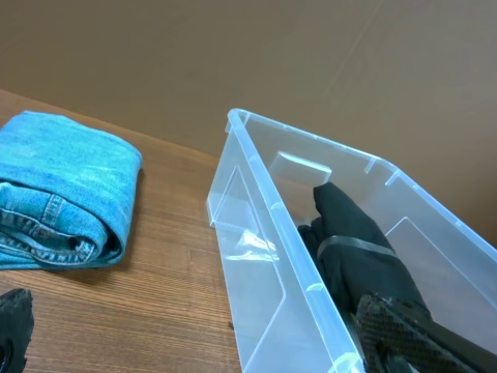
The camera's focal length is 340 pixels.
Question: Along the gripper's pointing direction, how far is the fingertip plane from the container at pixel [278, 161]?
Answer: Approx. 38 cm.

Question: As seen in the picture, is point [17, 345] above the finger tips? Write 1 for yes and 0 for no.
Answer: 0.

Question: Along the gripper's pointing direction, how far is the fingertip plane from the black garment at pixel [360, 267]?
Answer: Approx. 17 cm.

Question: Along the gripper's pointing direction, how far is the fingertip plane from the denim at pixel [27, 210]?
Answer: Approx. 17 cm.

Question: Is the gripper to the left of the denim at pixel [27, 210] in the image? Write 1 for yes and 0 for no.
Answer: 0

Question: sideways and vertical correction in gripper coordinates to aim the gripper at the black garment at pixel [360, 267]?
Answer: Go 15 cm right and 13 cm down.

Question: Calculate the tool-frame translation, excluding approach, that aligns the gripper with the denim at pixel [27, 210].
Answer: Move 14 cm left and 7 cm down.

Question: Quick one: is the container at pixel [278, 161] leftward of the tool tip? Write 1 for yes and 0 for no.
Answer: 0

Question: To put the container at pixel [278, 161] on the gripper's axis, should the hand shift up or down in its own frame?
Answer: Shift down.

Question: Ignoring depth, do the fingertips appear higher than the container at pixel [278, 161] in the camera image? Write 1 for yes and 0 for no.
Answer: 0.

